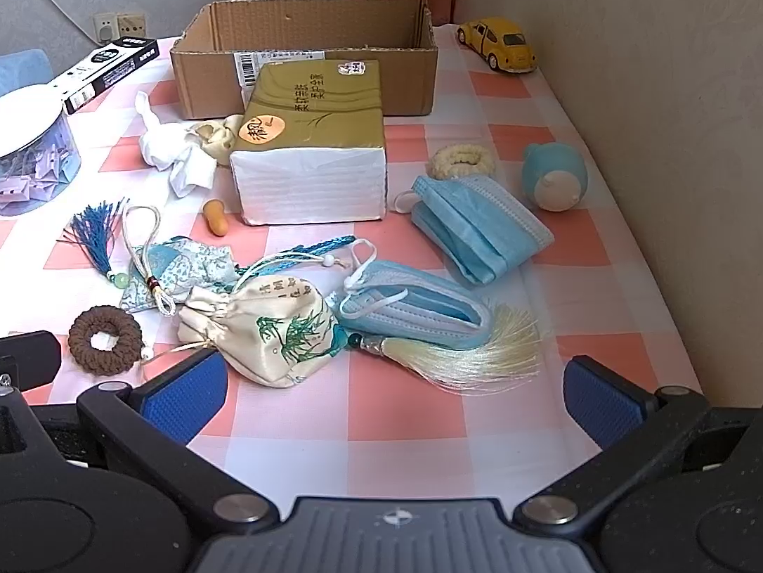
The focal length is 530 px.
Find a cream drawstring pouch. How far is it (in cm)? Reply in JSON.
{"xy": [276, 332], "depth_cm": 23.9}
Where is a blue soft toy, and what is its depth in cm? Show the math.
Pixel: (553, 174)
Edges: (554, 143), (554, 211)
Apparent span = 211 − 143 = 68 px
Real span ≈ 4.6 cm
Distance = focal length × real span / apparent span = 530 × 4.6 / 68 = 35.9 cm
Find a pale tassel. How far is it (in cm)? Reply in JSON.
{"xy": [506, 361], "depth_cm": 26.7}
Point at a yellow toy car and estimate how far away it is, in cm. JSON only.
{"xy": [499, 40], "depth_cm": 52.1}
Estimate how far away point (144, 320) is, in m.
0.278
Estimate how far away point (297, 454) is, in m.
0.224
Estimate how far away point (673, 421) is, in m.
0.075
